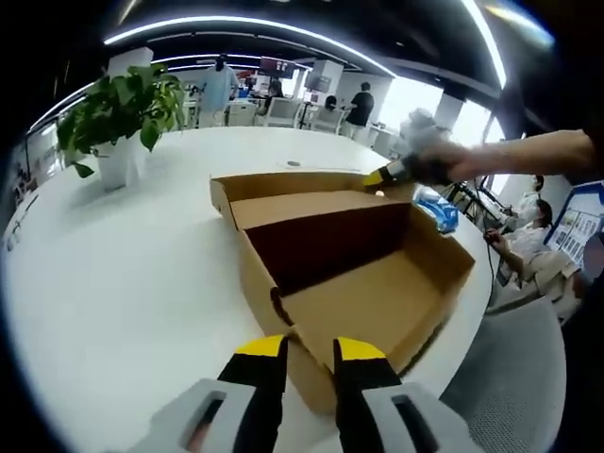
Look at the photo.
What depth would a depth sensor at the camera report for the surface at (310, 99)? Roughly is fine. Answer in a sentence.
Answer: Measured from the camera, the surface at (310, 99) is 2868 mm away.
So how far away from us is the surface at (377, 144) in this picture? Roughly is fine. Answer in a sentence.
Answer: Seen from the camera, the surface at (377, 144) lies at a depth of 3811 mm.
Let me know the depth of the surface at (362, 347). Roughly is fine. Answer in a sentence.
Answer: From where the picture was taken, the surface at (362, 347) is about 93 mm away.
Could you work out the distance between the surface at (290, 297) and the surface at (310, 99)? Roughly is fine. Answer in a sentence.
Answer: Taking depth into account, the surface at (290, 297) and the surface at (310, 99) are 3765 mm apart.
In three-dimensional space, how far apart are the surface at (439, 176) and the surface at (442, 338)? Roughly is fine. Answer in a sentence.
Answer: The estimated distance from the surface at (442, 338) to the surface at (439, 176) is 245 mm.
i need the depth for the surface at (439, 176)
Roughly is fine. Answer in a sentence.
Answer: In this image, the depth of the surface at (439, 176) is roughly 252 mm.
